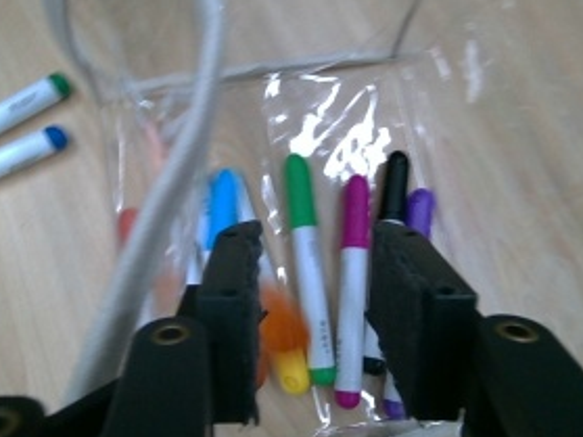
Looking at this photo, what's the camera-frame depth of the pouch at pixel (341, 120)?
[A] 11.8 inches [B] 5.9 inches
A
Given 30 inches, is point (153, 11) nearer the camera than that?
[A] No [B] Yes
B
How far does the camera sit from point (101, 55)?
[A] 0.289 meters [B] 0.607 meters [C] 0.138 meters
A
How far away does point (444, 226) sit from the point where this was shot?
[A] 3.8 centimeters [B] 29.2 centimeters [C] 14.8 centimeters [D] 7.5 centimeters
B
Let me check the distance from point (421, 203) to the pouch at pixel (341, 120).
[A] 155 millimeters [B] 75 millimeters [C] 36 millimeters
B
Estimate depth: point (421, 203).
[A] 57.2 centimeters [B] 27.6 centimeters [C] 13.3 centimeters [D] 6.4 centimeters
B
